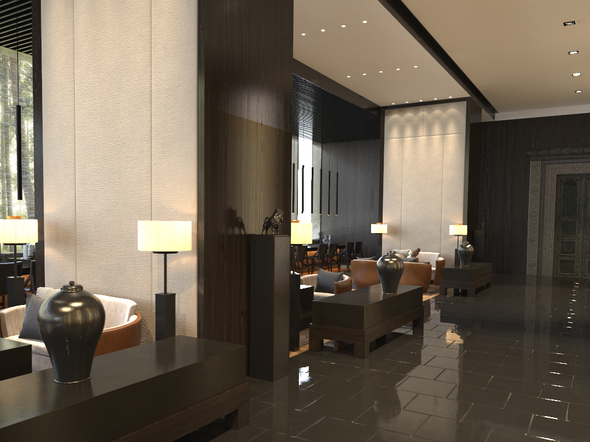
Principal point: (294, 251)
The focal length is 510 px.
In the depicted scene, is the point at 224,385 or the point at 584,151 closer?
the point at 224,385

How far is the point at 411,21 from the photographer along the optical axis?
303 inches

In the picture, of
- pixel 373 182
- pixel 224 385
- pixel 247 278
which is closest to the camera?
pixel 224 385

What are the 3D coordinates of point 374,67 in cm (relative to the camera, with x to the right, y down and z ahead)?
(144, -336, 930)

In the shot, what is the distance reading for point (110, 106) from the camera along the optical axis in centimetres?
433

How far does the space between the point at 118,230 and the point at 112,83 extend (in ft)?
4.07

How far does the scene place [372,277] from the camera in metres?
10.1

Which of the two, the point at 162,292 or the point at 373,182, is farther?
the point at 373,182

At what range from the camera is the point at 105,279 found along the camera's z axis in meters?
4.45

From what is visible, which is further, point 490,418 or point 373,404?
point 373,404

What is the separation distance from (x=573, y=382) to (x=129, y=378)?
3.65 metres

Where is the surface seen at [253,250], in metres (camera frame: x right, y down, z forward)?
(-0.35, -0.01, 4.24)

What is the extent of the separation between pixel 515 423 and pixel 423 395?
28.4 inches

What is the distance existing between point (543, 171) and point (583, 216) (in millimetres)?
1531

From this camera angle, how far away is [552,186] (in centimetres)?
1327

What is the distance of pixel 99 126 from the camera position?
4409 mm

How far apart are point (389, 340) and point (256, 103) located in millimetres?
3006

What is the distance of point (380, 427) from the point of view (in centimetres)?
329

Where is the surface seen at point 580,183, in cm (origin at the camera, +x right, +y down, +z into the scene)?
(732, -173, 1308)

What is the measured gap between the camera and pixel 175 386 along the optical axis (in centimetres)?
274

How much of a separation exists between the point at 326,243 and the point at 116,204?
8.81 meters

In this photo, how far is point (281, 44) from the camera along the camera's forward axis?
4640 mm

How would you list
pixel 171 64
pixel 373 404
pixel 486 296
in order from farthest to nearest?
pixel 486 296, pixel 171 64, pixel 373 404
